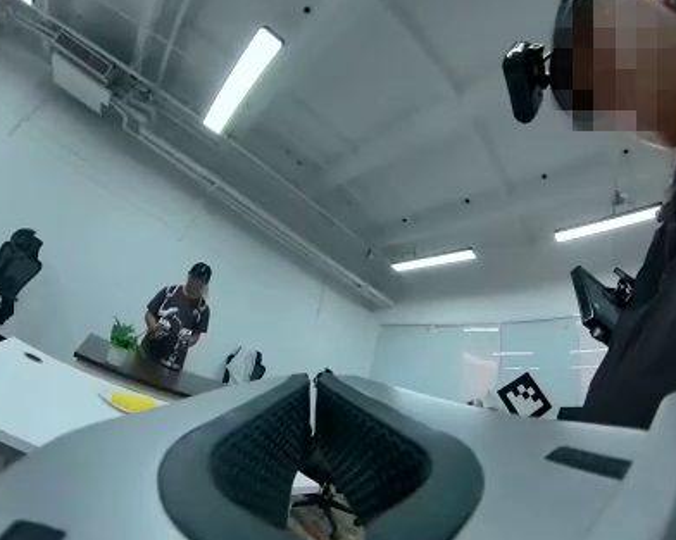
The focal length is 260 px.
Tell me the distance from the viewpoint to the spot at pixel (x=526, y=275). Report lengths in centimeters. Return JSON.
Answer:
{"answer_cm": 353.5}
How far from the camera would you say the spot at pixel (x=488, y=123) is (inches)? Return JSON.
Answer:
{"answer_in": 96.5}
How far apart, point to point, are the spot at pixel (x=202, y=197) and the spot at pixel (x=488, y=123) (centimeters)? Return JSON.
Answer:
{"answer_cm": 371.1}
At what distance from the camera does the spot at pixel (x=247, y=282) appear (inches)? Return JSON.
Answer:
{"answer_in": 140.1}
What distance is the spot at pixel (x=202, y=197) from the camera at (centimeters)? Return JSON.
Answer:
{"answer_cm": 323.8}
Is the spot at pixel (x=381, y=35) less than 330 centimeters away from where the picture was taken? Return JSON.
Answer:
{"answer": true}
